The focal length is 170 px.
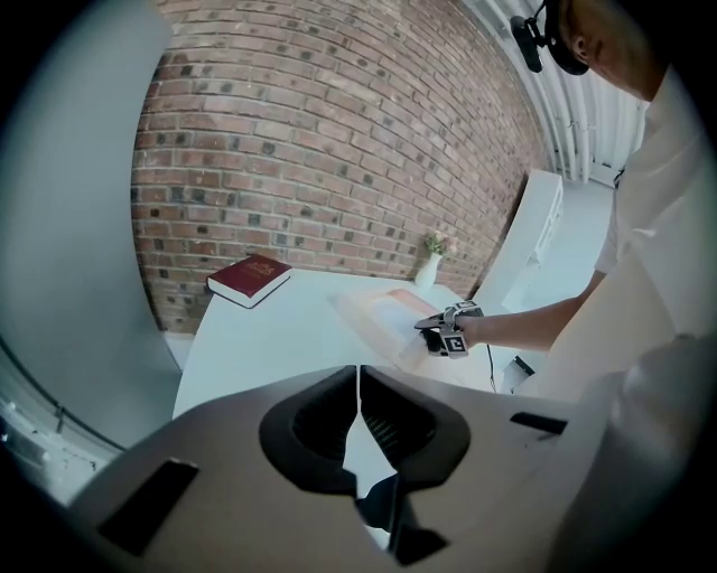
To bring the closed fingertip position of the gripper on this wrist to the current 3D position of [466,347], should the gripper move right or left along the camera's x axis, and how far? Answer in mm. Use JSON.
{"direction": "right", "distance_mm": 239}

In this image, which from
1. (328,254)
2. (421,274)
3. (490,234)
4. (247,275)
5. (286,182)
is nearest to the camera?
(247,275)

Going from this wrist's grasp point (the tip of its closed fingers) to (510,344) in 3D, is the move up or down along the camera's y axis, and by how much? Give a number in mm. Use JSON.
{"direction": "down", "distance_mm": 72}

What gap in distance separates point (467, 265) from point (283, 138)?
1.500m

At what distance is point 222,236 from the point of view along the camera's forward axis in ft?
1.657

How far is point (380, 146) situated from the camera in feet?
1.854

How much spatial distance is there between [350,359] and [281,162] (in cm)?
65.0

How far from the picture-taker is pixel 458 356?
1.232ft

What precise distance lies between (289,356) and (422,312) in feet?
1.764

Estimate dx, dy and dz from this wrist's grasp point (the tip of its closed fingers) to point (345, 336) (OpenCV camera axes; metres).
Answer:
(-0.052, 0.086, 0.339)

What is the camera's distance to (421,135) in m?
0.596

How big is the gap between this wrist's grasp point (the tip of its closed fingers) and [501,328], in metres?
0.353

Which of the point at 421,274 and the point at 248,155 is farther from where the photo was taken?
the point at 421,274

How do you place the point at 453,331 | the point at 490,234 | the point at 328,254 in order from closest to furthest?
the point at 453,331 < the point at 328,254 < the point at 490,234

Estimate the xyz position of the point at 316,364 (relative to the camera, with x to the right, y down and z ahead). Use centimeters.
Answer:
(-9.9, 17.3, 34.4)

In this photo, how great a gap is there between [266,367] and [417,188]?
0.901 meters

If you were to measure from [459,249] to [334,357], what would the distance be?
1.183 metres

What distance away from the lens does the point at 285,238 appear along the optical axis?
0.615m

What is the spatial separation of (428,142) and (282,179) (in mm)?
670

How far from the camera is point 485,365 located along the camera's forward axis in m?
0.498

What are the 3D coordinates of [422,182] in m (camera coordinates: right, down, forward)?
(0.299, -0.504, 0.731)

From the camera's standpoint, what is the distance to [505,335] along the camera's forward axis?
28.9 cm

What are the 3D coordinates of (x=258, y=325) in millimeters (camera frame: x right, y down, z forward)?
(-257, 99, 377)

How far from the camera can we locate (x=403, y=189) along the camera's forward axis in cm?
71.1

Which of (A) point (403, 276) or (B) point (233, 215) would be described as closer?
(B) point (233, 215)

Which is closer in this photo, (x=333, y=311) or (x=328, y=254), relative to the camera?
(x=333, y=311)

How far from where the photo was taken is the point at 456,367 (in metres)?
0.452
